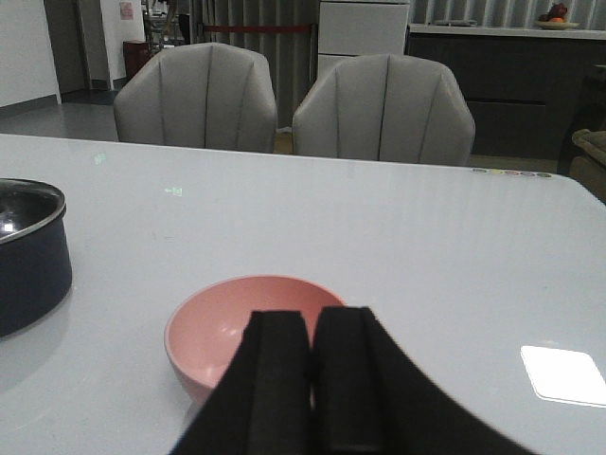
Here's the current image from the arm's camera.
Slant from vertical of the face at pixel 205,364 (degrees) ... 41°
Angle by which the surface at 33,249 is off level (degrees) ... 78°
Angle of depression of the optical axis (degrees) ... 25°
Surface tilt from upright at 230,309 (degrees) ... 27°
